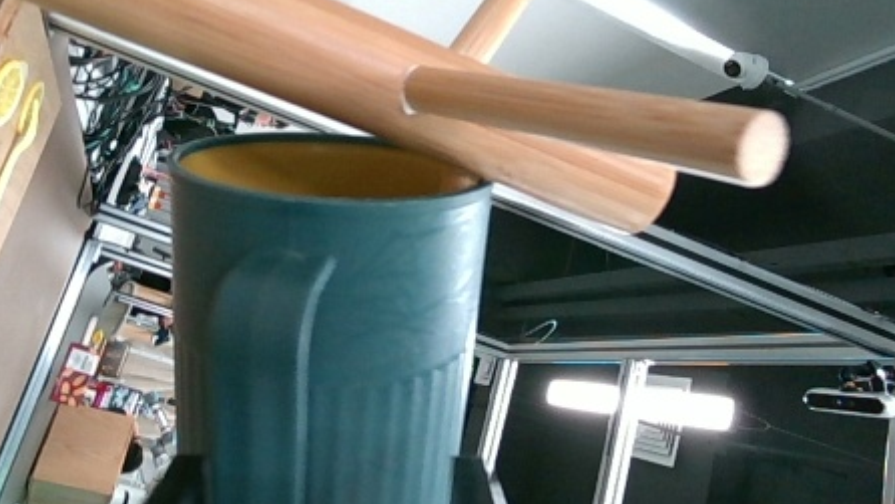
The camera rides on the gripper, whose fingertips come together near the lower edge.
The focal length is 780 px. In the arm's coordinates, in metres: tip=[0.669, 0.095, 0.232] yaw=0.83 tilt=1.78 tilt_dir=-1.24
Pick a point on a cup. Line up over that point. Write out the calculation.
Cup: pixel (330, 252)
Spot straight below the gripper: (177, 457)
Error right in the image: about 0.056 m
Error up in the image: about -0.009 m (as if seen from straight overhead; perspective puts the point's pixel above the landing spot)
Image right, in the arm's axes = (cos(yaw), sin(yaw)) = (cos(0.83), sin(0.83)) = (0.675, 0.738)
Image up, in the arm's axes = (-sin(yaw), cos(yaw)) = (-0.738, 0.675)
Move = error right * image right + error up * image up = 0.056 * (0.675, 0.738) + (-0.009) * (-0.738, 0.675) = (0.044, 0.035) m
Goal = tip + move = (0.669, 0.095) + (0.044, 0.035) = (0.713, 0.130) m
Distance to move = sqrt(0.044^2 + 0.035^2) = 0.056 m
Already lined up (within 0.02 m)? 0.056 >= 0.02, so no
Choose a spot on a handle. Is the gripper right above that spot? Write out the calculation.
Handle: pixel (267, 298)
Spot straight below the gripper: (177, 457)
Error right in the image: about 0.047 m
Error up in the image: about -0.002 m
Image right, in the arm's axes = (cos(yaw), sin(yaw)) = (cos(0.83), sin(0.83)) = (0.675, 0.738)
Image up, in the arm's axes = (-sin(yaw), cos(yaw)) = (-0.738, 0.675)
Move = error right * image right + error up * image up = 0.047 * (0.675, 0.738) + (-0.002) * (-0.738, 0.675) = (0.033, 0.033) m
Goal = tip + move = (0.669, 0.095) + (0.033, 0.033) = (0.702, 0.128) m
Distance to move = sqrt(0.033^2 + 0.033^2) = 0.047 m
Lined up (within 0.02 m)? 0.047 >= 0.02, so no
